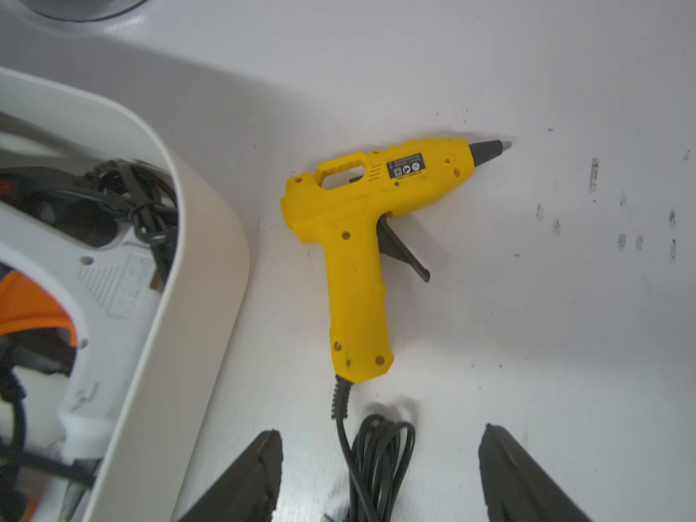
the camera and the spot at <294, 44> more than 40 centimeters apart?
No.
Say the depth of the spot at <690, 435>.
16.2 centimeters.
Of the spot at <276, 209> and the spot at <76, 309>, which one is farther from the camera?
The spot at <276, 209>.
